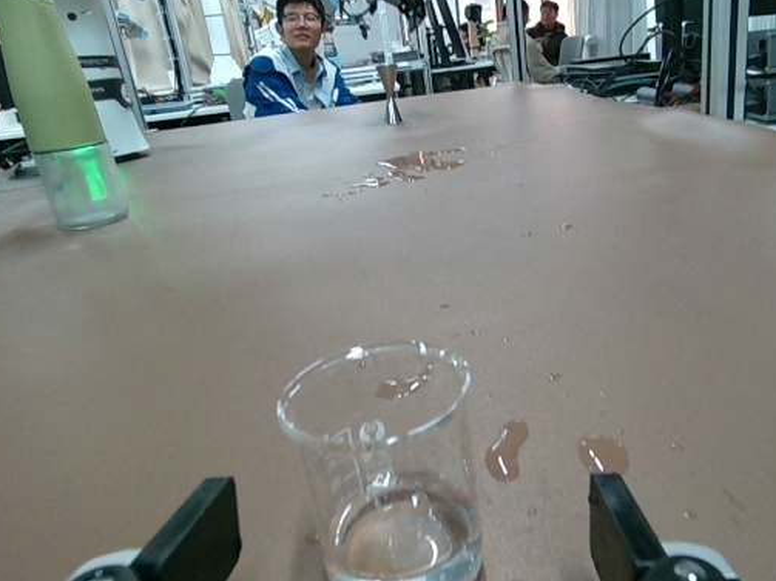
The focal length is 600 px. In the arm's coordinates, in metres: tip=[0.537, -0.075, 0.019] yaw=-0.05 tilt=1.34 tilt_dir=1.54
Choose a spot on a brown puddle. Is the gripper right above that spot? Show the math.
Brown puddle: pixel (502, 455)
Where the gripper would land: (426, 544)
Offset right in the image ≈ 0.026 m
Offset up in the image ≈ 0.048 m
Image right, in the arm's axes = (cos(yaw), sin(yaw)) = (cos(-0.05), sin(-0.05)) = (0.999, -0.050)
Image up, in the arm's axes = (-sin(yaw), cos(yaw)) = (0.050, 0.999)
Move = offset right * image right + offset up * image up = 0.026 * (0.999, -0.050) + 0.048 * (0.050, 0.999) = (0.028, 0.047) m
Goal = tip + move = (0.537, -0.075) + (0.028, 0.047) = (0.565, -0.028) m
Length of the move = sqrt(0.028^2 + 0.047^2) = 0.055 m
Lined up (within 0.02 m)? 0.055 >= 0.02, so no
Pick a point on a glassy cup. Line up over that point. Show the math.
Glassy cup: pixel (371, 416)
Where the gripper would land: (426, 544)
Offset right in the image ≈ -0.027 m
Offset up in the image ≈ 0.079 m
Image right, in the arm's axes = (cos(yaw), sin(yaw)) = (cos(-0.05), sin(-0.05)) = (0.999, -0.050)
Image up, in the arm's axes = (-sin(yaw), cos(yaw)) = (0.050, 0.999)
Move = offset right * image right + offset up * image up = -0.027 * (0.999, -0.050) + 0.079 * (0.050, 0.999) = (-0.023, 0.080) m
Goal = tip + move = (0.537, -0.075) + (-0.023, 0.080) = (0.514, 0.005) m
Length of the move = sqrt((-0.023)^2 + 0.080^2) = 0.083 m
Lined up already (within 0.02 m)? 0.083 >= 0.02, so no
